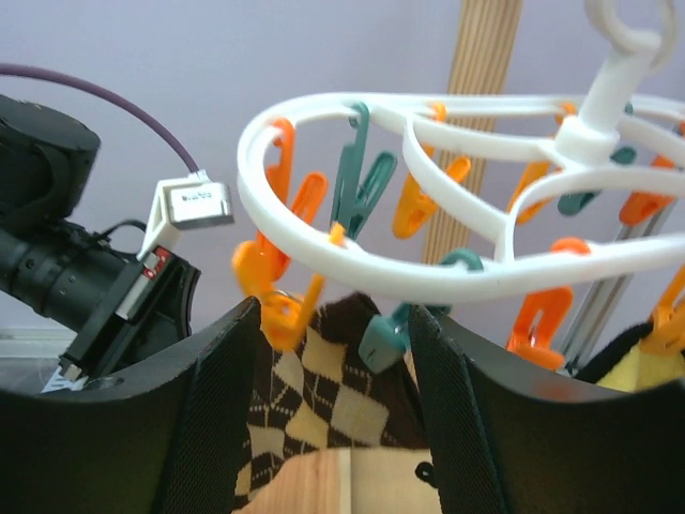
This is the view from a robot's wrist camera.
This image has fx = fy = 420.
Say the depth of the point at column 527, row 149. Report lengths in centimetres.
The camera is 19.4 centimetres from the point at column 527, row 149.
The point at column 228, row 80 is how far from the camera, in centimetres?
The camera is 47.0 centimetres from the point at column 228, row 80.
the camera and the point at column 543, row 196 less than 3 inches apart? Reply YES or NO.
NO
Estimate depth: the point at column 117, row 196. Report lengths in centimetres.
Somewhere near 55.2 centimetres.
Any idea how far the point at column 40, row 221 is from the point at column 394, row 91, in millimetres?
Just about 380 millimetres.
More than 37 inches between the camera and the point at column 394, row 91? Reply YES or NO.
NO
